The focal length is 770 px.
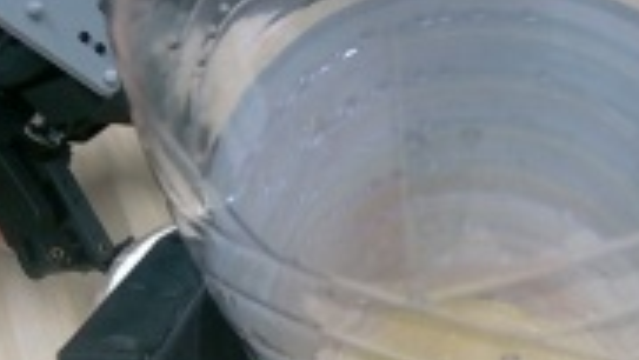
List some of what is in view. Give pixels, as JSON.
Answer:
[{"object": "bottle", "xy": [496, 185]}]

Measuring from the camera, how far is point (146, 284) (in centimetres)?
8.4

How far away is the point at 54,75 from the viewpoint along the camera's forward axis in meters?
0.329

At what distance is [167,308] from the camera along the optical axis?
7.8cm

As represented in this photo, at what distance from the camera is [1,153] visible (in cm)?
33.1

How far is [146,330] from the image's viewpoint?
74mm

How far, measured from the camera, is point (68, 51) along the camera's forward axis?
30.8cm

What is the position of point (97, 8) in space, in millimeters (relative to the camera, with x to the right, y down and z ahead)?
(-89, -69, 327)

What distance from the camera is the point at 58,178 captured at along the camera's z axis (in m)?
0.346

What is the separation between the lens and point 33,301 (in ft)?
1.250

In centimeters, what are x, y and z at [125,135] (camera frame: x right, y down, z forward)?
(-11.0, -2.5, 45.9)
